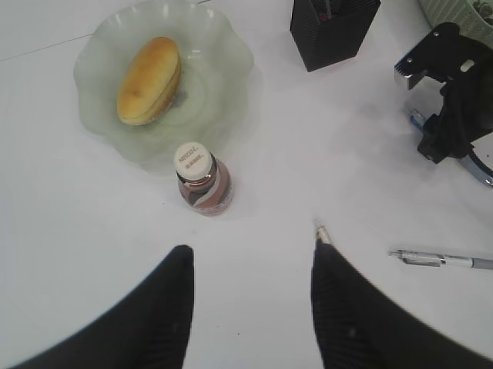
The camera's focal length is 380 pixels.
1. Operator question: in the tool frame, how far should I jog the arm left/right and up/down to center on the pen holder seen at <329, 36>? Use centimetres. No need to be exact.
9 to the right, 6 up
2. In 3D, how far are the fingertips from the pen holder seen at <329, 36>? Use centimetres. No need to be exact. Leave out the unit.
39
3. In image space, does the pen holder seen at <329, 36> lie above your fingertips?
yes
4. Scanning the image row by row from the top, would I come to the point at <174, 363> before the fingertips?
no
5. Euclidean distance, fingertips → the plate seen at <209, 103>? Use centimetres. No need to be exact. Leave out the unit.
41
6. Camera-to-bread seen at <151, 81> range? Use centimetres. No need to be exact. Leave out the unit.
45
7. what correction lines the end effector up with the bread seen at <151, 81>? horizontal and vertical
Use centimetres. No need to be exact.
12 to the left, 1 up
